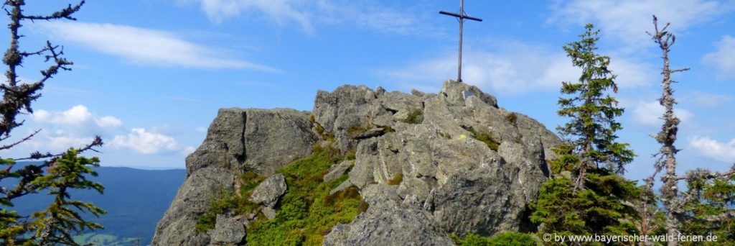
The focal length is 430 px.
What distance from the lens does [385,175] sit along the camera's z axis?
3111 centimetres

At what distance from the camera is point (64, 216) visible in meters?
15.9

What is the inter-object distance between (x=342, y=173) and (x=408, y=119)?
7.51 meters

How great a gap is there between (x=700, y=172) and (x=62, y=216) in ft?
75.9

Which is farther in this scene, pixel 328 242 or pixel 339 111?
pixel 339 111

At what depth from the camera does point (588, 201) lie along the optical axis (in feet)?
75.0

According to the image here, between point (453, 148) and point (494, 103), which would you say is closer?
point (453, 148)

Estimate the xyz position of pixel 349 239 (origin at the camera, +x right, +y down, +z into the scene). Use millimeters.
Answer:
(-923, 6120, 22750)

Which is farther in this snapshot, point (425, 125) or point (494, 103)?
point (494, 103)

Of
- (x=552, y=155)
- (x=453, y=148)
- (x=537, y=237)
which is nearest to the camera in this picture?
(x=537, y=237)

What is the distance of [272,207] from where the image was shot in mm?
33094

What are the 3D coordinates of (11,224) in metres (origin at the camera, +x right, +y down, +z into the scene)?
(-11.95, 3.39, 14.57)

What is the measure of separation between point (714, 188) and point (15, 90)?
1013 inches

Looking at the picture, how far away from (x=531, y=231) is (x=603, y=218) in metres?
3.85

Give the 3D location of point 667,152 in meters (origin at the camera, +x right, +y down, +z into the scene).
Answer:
(11.70, 1.16, 16.92)

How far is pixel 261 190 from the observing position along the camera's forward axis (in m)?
34.1

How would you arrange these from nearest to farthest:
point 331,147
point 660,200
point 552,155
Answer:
point 660,200 → point 552,155 → point 331,147

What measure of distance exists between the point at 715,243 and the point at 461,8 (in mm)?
28167

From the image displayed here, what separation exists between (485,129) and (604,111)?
925 cm

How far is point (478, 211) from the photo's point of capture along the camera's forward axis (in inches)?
969

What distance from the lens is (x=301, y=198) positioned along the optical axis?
33.4 metres

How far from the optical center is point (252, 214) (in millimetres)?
32844

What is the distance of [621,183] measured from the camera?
78.6ft
